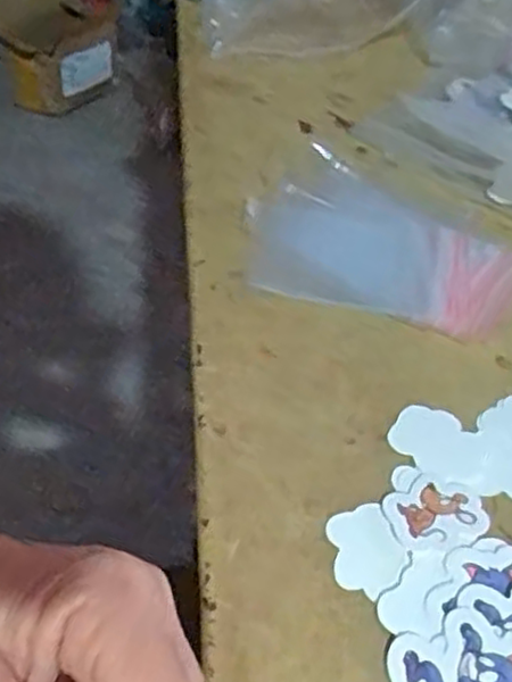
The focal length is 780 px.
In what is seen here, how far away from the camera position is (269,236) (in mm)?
421

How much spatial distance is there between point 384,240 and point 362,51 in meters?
0.220

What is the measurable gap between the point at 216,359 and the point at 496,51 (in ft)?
1.176

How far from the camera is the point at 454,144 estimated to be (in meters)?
0.468

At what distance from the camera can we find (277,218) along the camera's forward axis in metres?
0.428

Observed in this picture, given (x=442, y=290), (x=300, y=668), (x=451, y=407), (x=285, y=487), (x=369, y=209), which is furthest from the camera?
(x=369, y=209)

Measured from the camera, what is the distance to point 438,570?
29.1 centimetres

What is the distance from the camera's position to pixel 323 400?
348 mm

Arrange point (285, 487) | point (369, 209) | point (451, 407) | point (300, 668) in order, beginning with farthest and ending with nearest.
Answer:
point (369, 209)
point (451, 407)
point (285, 487)
point (300, 668)

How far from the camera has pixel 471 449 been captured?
1.106 feet

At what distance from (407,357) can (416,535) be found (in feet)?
0.322

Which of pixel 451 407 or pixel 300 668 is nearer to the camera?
pixel 300 668

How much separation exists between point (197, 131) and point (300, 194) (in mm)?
83

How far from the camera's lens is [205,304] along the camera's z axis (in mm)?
386

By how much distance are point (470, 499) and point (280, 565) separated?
0.085 meters

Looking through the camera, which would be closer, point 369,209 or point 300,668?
point 300,668

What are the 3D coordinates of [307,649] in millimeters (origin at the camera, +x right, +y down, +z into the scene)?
(19, 111, 271)

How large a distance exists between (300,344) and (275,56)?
26.7 centimetres

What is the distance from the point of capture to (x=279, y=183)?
0.441 m

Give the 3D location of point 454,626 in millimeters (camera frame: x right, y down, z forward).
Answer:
(72, 104, 276)

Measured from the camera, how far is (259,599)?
0.281m

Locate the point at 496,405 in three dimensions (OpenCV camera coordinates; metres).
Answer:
(0.110, 0.030, 0.354)

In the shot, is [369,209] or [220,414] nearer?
[220,414]
